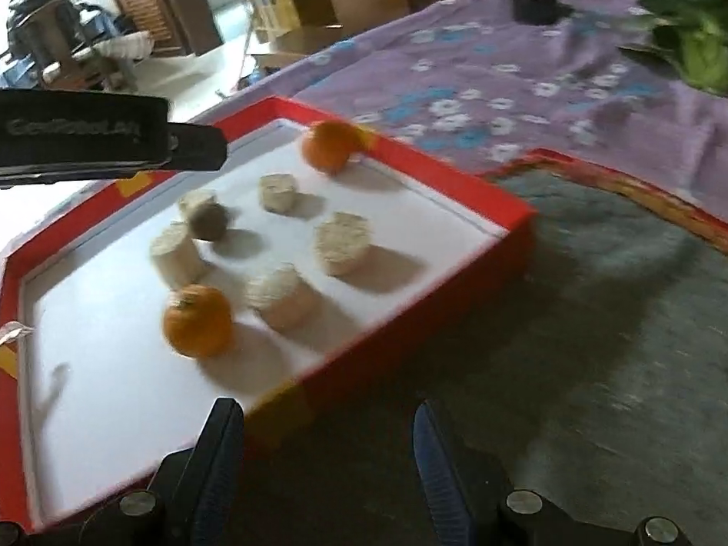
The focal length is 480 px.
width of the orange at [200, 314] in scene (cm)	3.2
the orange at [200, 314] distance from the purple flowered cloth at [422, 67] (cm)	33.2
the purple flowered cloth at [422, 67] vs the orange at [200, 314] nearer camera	orange
